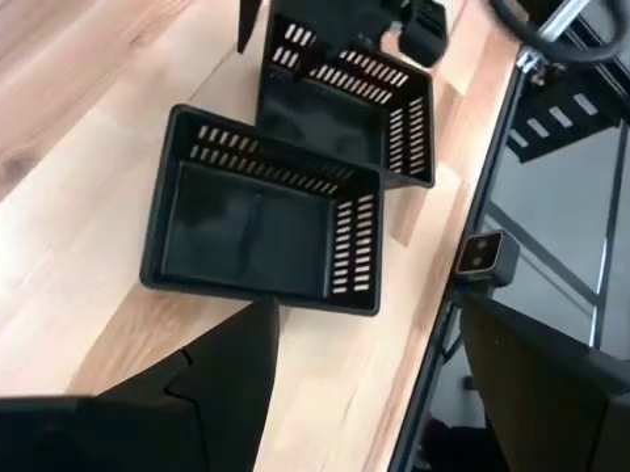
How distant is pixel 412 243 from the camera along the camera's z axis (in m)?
0.401

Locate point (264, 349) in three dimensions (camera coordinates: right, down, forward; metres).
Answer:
(-0.010, 0.024, 0.088)

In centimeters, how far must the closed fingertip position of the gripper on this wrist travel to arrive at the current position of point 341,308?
18.1

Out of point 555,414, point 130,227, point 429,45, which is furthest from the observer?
point 130,227

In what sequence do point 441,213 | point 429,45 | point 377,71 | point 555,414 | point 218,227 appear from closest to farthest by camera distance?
point 555,414, point 429,45, point 218,227, point 377,71, point 441,213

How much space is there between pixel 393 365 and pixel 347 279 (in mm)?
92

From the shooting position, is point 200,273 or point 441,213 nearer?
point 200,273

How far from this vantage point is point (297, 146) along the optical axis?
0.970 feet

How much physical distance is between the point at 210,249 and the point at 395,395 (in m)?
0.194

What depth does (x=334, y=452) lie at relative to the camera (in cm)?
31.7

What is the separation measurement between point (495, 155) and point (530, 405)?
0.469m

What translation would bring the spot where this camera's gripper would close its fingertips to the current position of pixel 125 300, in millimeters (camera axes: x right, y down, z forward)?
(-135, 21, 166)

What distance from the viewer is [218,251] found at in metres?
0.311

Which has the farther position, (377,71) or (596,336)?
(596,336)

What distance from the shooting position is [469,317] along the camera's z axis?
0.100 metres

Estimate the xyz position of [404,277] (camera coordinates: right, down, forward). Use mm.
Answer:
(83, 38, 387)

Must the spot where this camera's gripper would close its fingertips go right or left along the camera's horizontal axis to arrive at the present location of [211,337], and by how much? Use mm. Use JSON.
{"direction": "left", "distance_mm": 33}

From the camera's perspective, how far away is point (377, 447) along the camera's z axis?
1.096 feet

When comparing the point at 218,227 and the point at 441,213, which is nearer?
the point at 218,227

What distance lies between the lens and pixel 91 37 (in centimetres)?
30.5

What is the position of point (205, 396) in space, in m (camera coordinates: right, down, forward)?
(-0.015, 0.023, 0.061)

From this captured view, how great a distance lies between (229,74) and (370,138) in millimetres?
141

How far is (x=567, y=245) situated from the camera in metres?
2.203

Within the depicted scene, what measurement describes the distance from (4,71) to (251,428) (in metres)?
0.301

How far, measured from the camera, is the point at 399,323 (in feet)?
1.219

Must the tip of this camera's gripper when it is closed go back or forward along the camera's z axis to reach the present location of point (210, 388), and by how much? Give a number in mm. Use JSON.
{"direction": "back", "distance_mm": 47}

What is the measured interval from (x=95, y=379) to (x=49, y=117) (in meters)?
0.169
